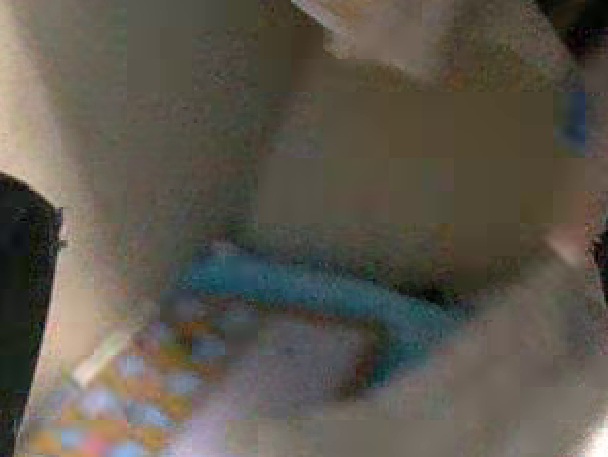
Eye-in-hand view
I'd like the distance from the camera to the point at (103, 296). 0.722 m
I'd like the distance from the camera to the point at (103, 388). 0.653 m
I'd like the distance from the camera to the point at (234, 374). 0.644 m
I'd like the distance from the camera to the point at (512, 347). 0.415 m
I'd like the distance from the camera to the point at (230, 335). 0.680 m
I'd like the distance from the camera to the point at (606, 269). 0.105 m
